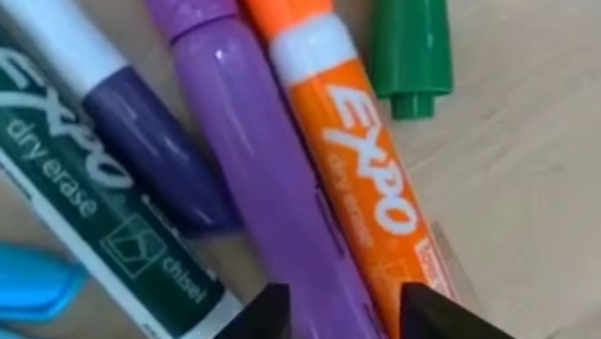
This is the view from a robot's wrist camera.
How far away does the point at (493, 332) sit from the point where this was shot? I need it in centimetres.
8.2 centimetres.
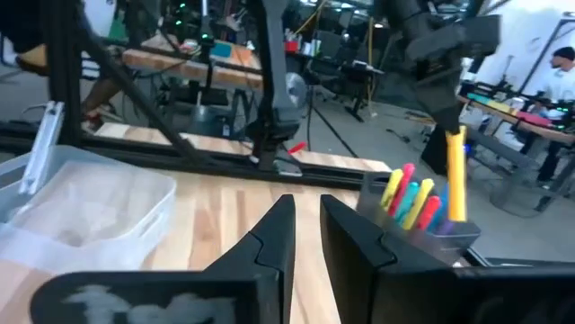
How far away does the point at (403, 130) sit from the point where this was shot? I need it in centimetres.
464.8 centimetres.
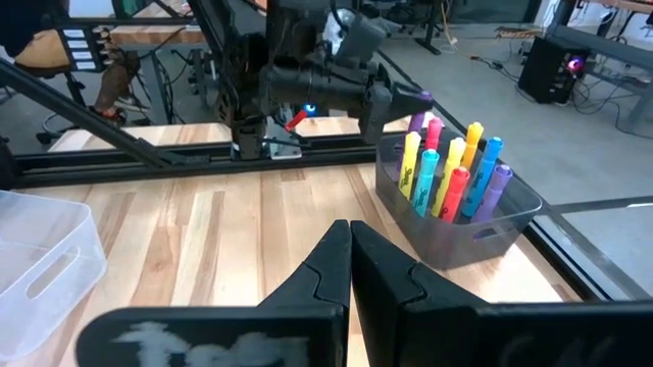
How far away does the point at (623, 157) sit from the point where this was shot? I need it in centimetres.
225.8 centimetres.
